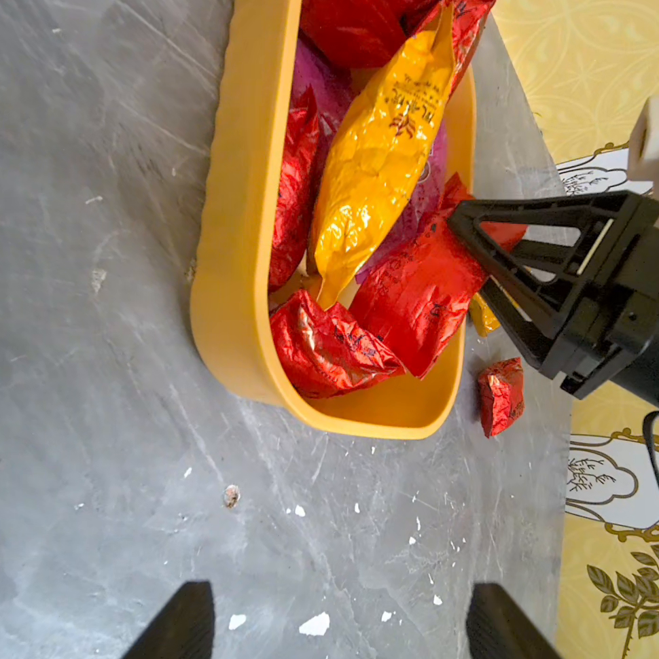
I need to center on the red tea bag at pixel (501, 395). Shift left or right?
right

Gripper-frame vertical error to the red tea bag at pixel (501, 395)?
down 0.140 metres

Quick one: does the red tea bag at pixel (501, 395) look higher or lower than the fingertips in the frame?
higher

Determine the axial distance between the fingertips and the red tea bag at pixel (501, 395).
0.303 metres

